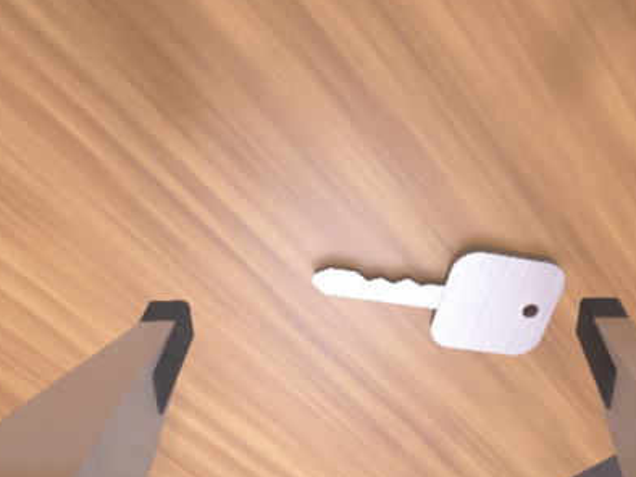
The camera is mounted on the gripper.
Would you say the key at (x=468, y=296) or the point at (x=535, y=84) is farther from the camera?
key at (x=468, y=296)

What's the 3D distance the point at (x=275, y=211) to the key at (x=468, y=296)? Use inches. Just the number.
1.9

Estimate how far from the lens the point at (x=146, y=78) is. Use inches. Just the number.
5.1

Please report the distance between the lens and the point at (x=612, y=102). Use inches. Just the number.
5.2

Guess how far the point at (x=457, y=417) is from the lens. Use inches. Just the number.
7.1

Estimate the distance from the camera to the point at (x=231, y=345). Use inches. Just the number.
6.5

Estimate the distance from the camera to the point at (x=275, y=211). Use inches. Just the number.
5.8

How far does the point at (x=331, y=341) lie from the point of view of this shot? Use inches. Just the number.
6.5

